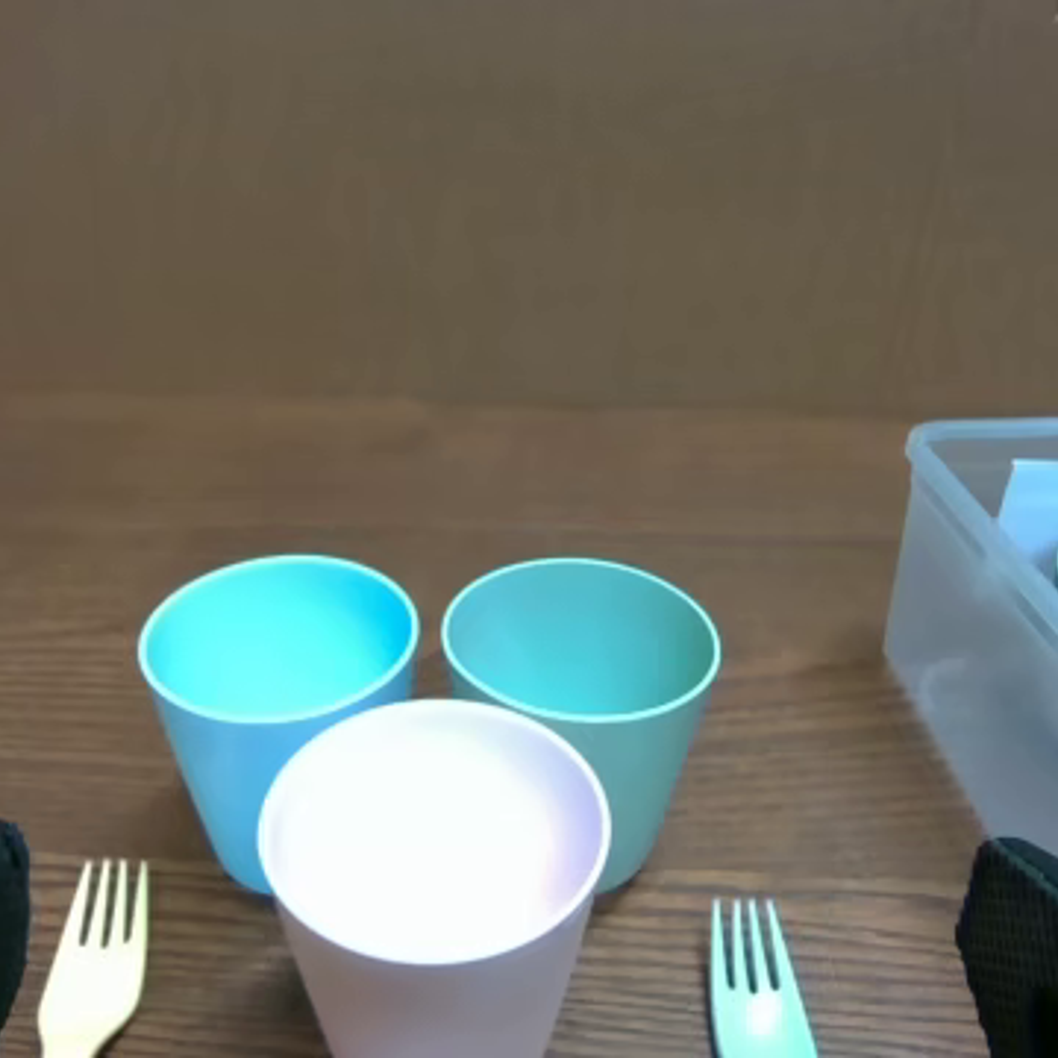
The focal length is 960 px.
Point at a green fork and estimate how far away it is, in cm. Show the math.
Position in the image: (756, 1012)
Edge pixels: (713, 981), (792, 977)
Span in pixels = √((792 - 713)² + (981 - 977)²) = 79 px
Real span ≈ 2.2 cm
Distance = focal length × real span / span in pixels = 960 × 2.2 / 79 = 26.7 cm
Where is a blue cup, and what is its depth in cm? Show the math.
Position in the image: (280, 642)
Edge pixels: (186, 787), (347, 562)
Span in pixels = √((347 - 186)² + (787 - 562)²) = 277 px
Real span ≈ 7.9 cm
Distance = focal length × real span / span in pixels = 960 × 7.9 / 277 = 27.4 cm
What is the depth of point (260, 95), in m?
0.52
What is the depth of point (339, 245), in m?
0.56
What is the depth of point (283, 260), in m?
0.57
